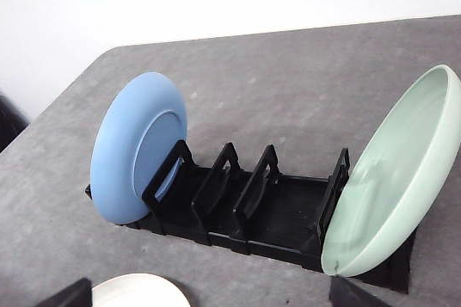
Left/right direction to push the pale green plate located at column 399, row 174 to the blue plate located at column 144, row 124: left.
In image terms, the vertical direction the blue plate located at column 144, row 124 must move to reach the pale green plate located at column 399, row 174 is down.
